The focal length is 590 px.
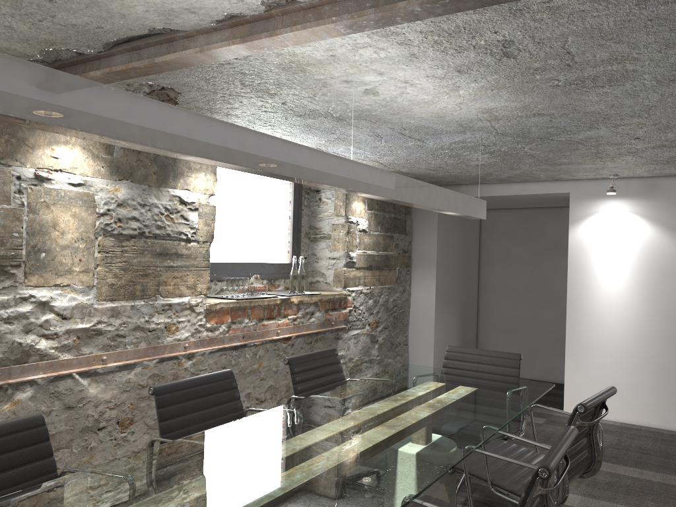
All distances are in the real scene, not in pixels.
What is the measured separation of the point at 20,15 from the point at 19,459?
144 cm

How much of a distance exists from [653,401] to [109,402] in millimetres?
4370

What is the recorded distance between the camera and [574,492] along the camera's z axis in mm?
3528

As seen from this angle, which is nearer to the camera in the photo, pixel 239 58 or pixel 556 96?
pixel 239 58

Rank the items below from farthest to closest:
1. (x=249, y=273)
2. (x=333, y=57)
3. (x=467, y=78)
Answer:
1. (x=249, y=273)
2. (x=467, y=78)
3. (x=333, y=57)

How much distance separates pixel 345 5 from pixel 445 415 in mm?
1701

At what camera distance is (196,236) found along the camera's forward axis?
357 cm

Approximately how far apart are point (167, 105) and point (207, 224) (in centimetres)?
227

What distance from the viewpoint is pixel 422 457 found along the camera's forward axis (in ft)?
6.54

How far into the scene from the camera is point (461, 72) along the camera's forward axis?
2402 millimetres

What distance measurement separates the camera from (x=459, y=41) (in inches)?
80.8

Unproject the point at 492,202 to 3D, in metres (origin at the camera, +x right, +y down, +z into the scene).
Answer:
(1.70, -0.56, 6.45)

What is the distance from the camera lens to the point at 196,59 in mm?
2062

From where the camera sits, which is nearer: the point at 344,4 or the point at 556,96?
the point at 344,4

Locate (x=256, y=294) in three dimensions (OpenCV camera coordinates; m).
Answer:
(-0.59, 0.29, 4.21)

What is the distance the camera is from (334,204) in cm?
512

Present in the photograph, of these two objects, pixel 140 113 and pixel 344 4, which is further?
pixel 344 4

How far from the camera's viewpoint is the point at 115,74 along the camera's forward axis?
7.45 feet

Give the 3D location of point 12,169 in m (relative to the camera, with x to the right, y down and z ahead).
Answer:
(-1.46, -0.37, 2.63)

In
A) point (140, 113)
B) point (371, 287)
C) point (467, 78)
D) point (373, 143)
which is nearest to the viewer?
point (140, 113)

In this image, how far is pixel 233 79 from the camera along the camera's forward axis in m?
2.59

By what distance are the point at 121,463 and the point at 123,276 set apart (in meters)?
1.47

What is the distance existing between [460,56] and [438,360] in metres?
4.45
